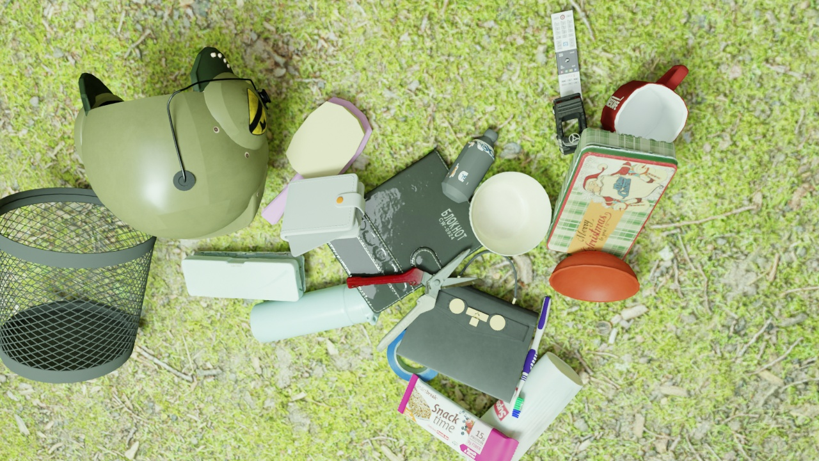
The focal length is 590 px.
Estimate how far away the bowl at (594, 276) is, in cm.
83.2
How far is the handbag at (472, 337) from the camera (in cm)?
87.7
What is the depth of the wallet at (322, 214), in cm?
81.3
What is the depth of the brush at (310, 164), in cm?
87.3
